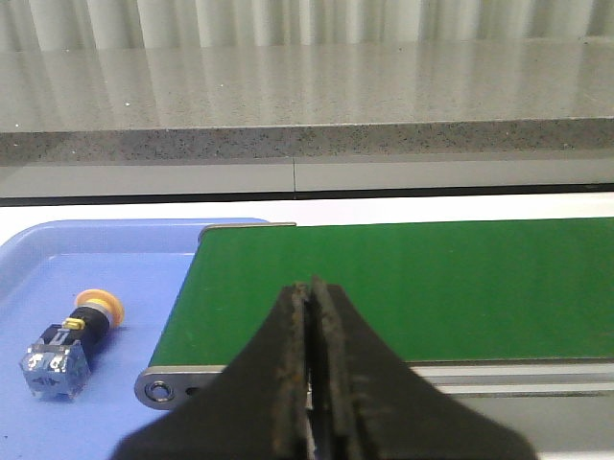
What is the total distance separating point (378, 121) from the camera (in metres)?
0.540

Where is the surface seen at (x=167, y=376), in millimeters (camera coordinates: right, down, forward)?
(-74, 89, 251)

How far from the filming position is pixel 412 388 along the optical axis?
0.071m

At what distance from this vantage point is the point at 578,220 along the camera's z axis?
37.0cm

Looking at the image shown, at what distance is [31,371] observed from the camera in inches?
12.12

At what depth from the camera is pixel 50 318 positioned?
0.395m

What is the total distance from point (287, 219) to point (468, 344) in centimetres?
30.5

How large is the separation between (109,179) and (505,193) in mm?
484

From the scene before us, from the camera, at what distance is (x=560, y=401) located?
0.850 feet

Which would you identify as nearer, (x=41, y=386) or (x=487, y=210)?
(x=41, y=386)

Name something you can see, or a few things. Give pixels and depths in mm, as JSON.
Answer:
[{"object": "green conveyor belt", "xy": [403, 287], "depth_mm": 306}, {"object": "blue tray", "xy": [114, 268], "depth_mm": 455}, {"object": "button", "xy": [72, 335], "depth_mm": 325}]

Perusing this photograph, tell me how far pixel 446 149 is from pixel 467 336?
32.6cm

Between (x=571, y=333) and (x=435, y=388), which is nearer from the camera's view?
(x=435, y=388)

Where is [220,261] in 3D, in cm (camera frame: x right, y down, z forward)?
(-6.4, 3.8, 34.3)

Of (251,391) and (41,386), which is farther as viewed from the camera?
(41,386)

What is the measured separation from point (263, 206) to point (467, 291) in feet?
1.035

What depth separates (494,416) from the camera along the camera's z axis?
0.266m

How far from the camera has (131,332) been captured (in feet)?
1.237
